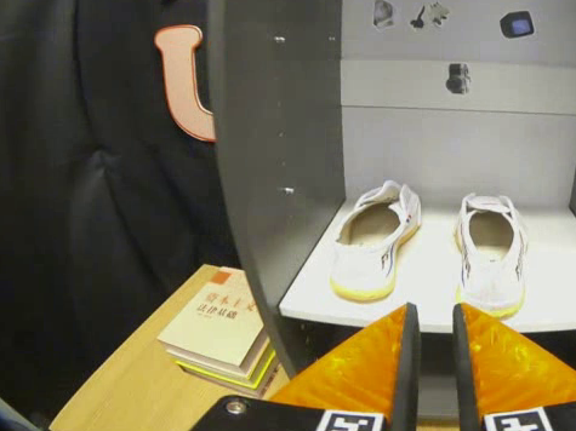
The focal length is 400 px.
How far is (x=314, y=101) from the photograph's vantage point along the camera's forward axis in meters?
0.449

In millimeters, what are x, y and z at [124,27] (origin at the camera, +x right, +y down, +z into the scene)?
(-478, -507, 879)

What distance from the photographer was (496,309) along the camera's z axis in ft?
1.004

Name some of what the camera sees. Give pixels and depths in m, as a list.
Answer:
- cabinet shelf (566, 299): 0.316 m

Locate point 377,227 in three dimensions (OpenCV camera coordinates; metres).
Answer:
(0.092, 0.014, 0.405)

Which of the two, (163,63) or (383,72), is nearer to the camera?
(383,72)

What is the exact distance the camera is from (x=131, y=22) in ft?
2.843

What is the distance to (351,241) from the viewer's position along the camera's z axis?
1.288 feet

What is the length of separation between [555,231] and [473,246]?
0.190 metres

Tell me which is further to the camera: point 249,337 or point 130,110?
point 130,110

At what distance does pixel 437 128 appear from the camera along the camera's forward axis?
51.5 cm

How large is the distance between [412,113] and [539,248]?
0.903 ft

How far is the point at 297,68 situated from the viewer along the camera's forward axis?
0.389 metres

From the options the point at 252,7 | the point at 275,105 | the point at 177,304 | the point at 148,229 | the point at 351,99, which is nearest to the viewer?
the point at 252,7

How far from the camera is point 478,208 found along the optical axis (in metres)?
0.373

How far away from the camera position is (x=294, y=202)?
424 mm

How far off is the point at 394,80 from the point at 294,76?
196 mm

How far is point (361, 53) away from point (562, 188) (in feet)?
1.232
